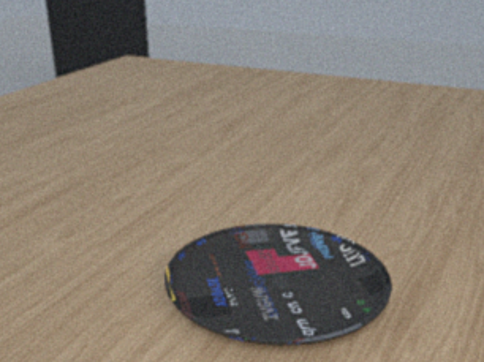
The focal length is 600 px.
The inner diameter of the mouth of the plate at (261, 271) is 140mm.
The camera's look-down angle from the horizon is 22°.
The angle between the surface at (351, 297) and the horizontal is 0°.
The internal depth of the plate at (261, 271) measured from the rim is 8mm.
